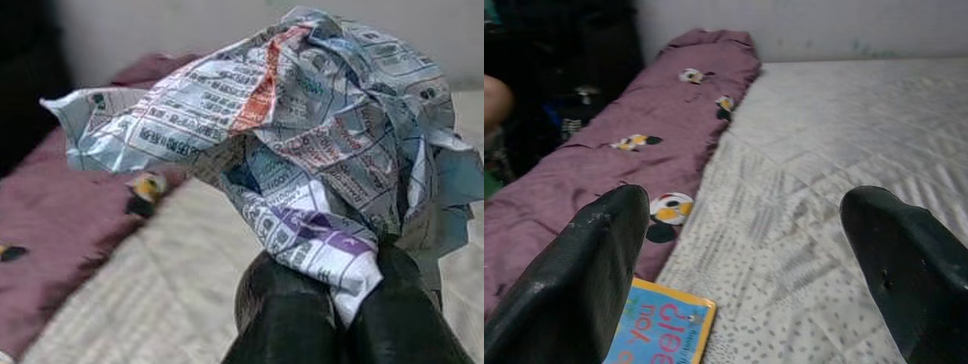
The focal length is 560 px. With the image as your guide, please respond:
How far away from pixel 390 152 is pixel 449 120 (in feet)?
0.077

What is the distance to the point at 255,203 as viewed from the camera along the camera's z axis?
3.78 inches

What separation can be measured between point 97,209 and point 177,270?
26.2cm

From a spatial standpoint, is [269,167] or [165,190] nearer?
[269,167]

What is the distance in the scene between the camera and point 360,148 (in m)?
0.100

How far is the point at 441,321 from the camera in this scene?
6.8cm

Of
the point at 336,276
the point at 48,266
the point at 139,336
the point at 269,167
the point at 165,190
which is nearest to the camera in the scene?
the point at 336,276

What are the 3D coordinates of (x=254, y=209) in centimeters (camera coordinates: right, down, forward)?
(0.2, 0.5, 9.5)

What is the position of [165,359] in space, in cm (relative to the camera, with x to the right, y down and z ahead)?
(-8.9, 20.5, 63.9)

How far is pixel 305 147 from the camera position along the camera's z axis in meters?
0.097

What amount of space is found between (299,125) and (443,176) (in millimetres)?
38

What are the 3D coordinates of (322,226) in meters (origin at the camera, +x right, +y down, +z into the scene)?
(0.013, 0.007, 0.088)

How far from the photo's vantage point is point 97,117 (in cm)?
10.1

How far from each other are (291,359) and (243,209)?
0.039 m

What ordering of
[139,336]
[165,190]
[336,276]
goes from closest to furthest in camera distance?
[336,276], [139,336], [165,190]

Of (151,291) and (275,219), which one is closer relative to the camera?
(275,219)

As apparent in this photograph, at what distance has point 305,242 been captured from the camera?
86 millimetres

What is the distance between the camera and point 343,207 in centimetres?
9.3

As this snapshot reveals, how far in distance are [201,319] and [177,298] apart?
0.218 ft

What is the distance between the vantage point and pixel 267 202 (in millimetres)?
95

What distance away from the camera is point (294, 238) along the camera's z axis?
8.7cm

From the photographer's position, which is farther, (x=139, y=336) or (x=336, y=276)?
(x=139, y=336)
